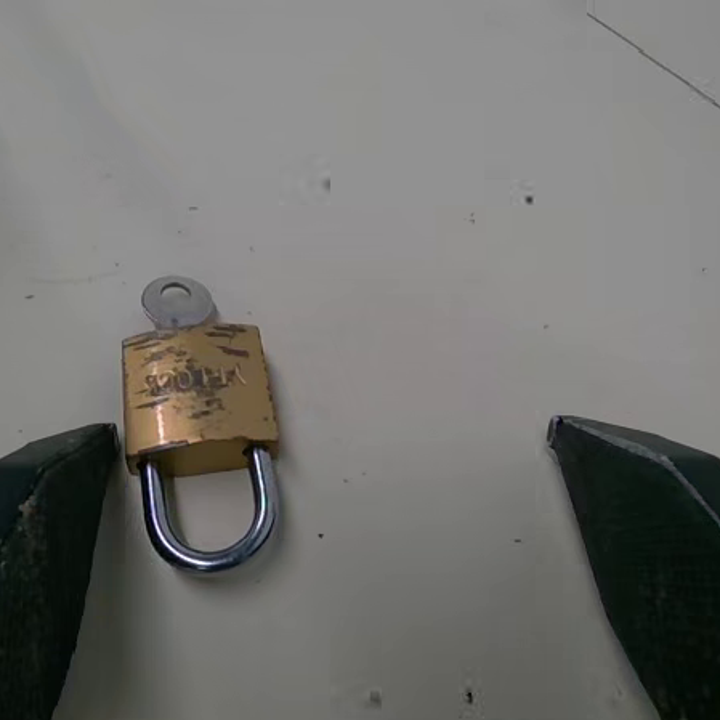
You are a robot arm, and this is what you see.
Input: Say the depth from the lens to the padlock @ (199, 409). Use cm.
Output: 10 cm or so.
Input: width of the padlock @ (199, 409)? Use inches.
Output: Something like 1 in.
